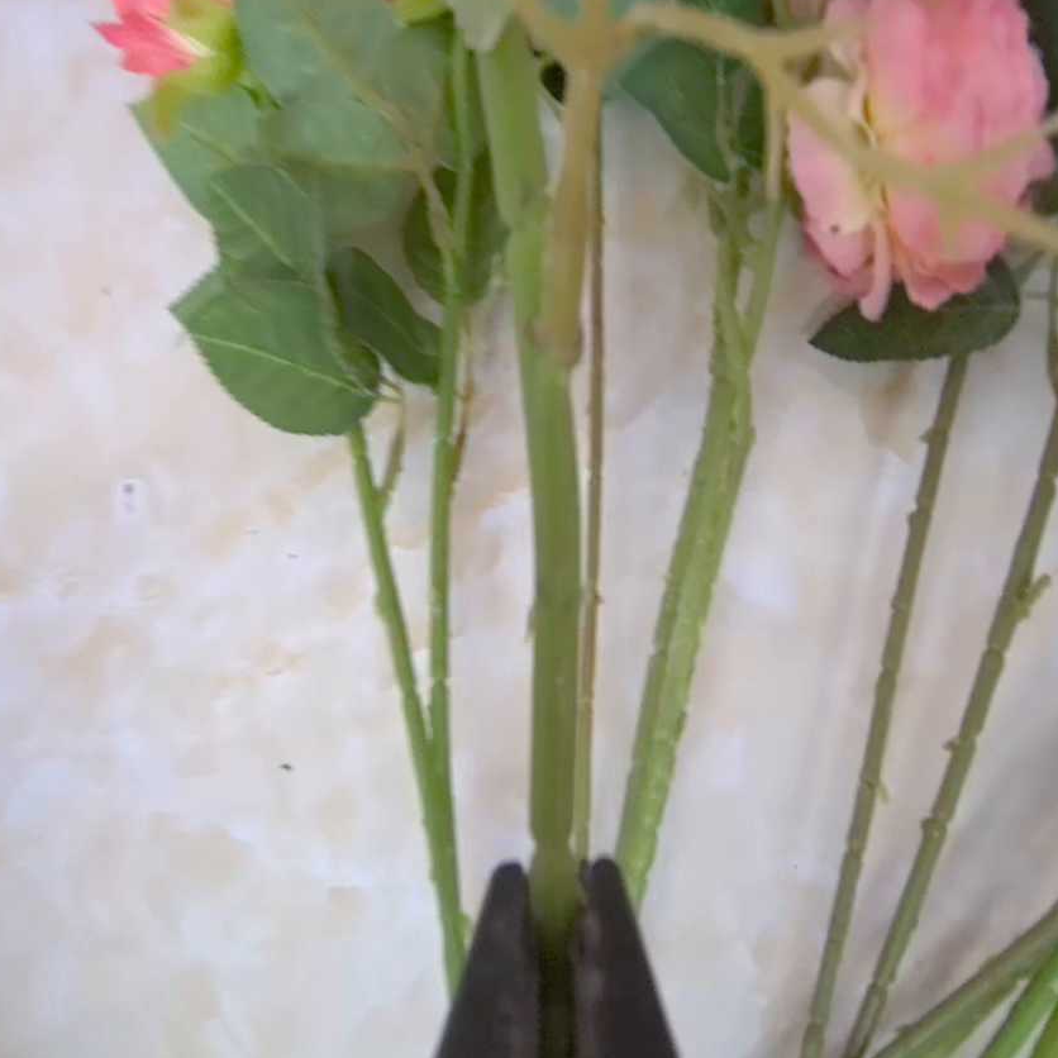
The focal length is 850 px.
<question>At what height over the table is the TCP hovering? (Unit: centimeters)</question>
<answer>13 centimeters</answer>
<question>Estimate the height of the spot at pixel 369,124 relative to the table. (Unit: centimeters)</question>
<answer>4 centimeters</answer>
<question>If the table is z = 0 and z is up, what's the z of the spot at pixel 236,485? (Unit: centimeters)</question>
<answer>0 centimeters</answer>
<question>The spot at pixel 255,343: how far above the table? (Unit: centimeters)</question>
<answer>4 centimeters</answer>
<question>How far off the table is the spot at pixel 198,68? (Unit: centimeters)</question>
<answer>3 centimeters</answer>
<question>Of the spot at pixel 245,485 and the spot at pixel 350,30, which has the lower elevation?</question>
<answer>the spot at pixel 245,485</answer>
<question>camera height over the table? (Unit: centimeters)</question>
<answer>23 centimeters</answer>
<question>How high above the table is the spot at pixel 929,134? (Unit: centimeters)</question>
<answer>6 centimeters</answer>
